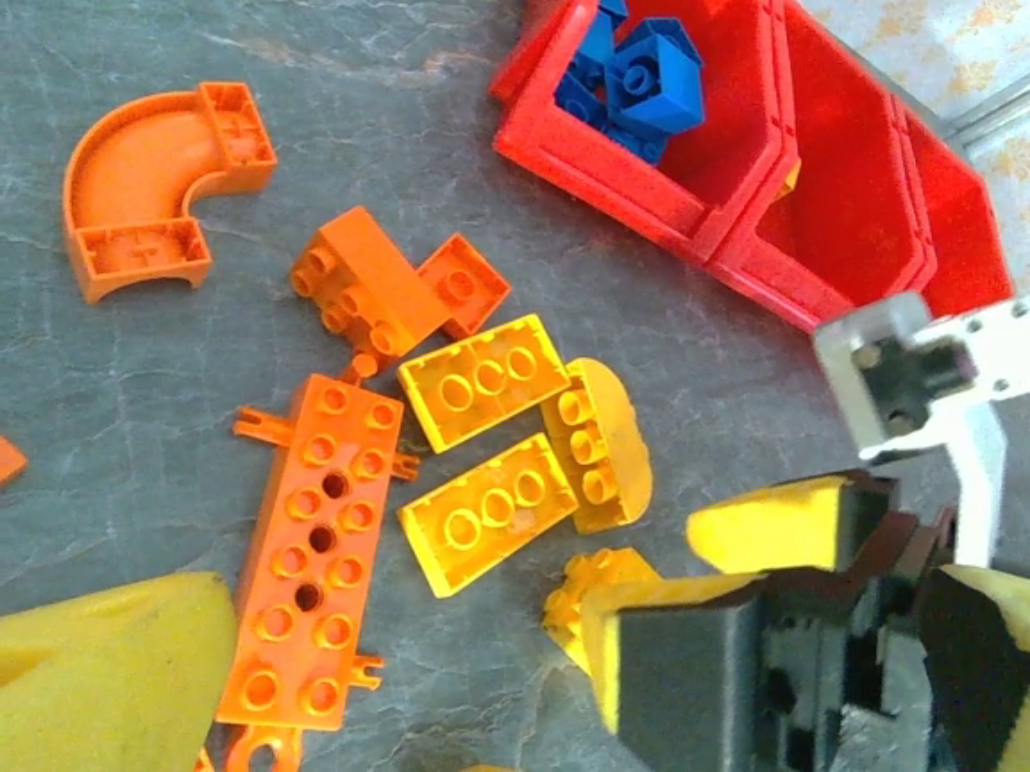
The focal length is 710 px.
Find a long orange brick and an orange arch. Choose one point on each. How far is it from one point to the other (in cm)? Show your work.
Long orange brick: at (322, 558), depth ≈ 19.8 cm
Orange arch: at (152, 183), depth ≈ 21.3 cm
Offset across the image ≈ 12.4 cm
Depth offset = 21.3 - 19.8 = 1.5 cm
Distance = √(offset across the image² + depth offset²) = √(12.4² + 1.5²) = 12.5 cm
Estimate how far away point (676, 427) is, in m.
0.33
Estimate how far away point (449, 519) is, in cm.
23.1
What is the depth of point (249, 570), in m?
0.19
